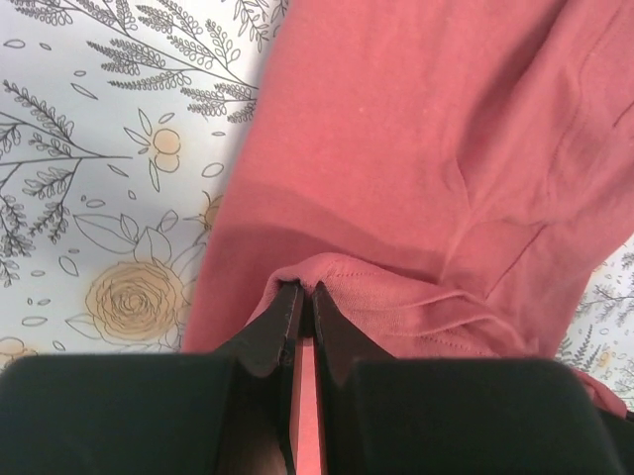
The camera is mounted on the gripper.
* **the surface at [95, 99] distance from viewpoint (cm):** 14
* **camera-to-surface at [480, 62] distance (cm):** 19
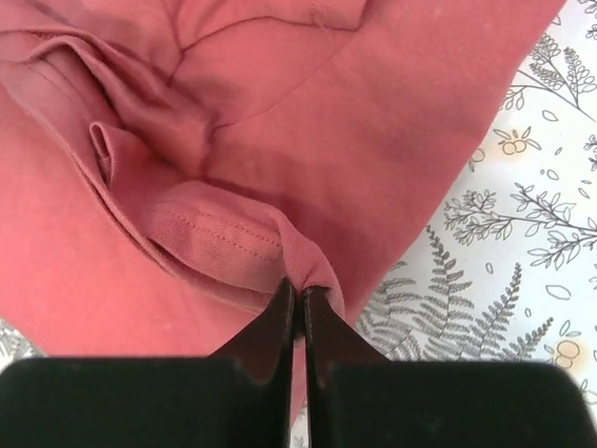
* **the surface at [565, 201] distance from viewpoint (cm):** 17
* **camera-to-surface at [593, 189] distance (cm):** 16
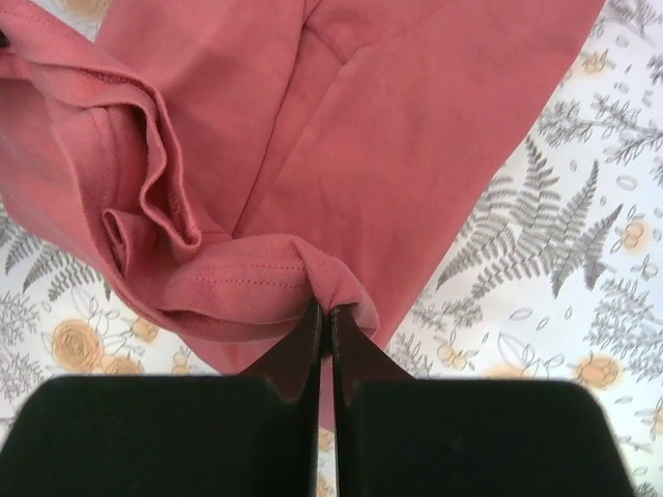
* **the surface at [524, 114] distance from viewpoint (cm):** 22
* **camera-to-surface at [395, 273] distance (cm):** 24
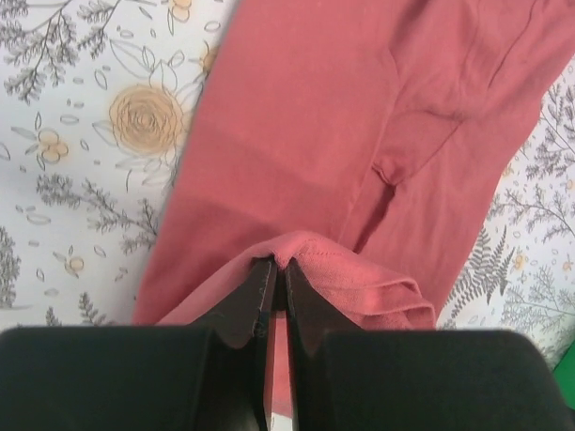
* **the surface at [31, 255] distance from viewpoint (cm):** 20
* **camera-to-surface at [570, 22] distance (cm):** 33
